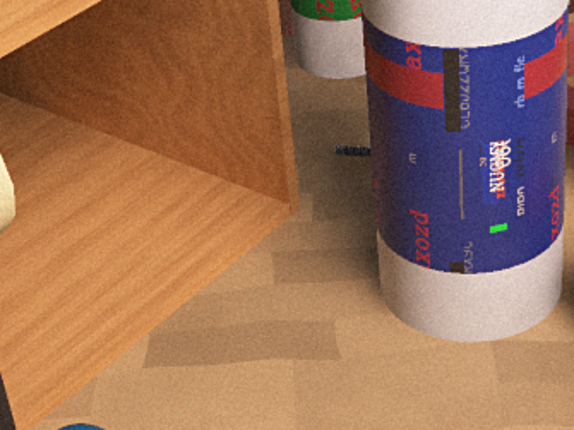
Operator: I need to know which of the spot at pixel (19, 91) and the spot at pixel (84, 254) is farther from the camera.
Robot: the spot at pixel (19, 91)
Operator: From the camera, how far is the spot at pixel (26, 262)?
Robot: 69.2 centimetres
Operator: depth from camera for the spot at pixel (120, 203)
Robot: 72.8 centimetres
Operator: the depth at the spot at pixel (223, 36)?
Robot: 67.6 centimetres
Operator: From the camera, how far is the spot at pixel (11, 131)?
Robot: 79.9 centimetres
